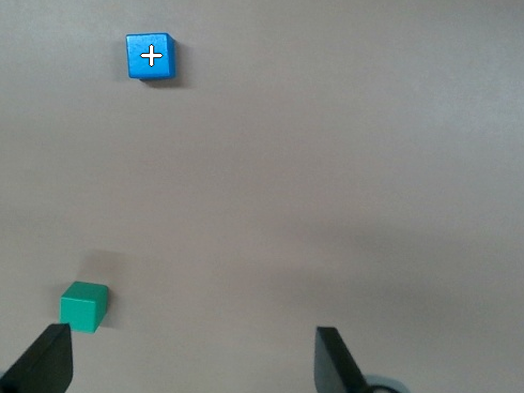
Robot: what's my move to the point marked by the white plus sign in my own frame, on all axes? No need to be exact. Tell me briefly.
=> 7cm to the left, 17cm up and 35cm forward in the hand's frame.
